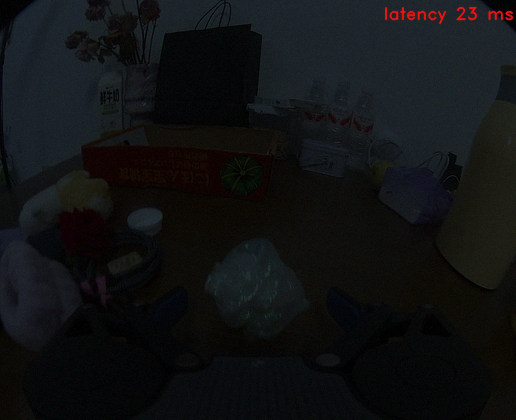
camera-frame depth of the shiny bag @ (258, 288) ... 13.2 centimeters
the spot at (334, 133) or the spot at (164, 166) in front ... the spot at (164, 166)
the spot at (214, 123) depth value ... 51.9 centimeters
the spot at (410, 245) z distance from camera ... 28.6 centimeters
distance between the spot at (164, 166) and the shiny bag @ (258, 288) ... 26.2 centimeters
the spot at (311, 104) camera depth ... 43.6 centimeters
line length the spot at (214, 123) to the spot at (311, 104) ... 23.0 centimeters
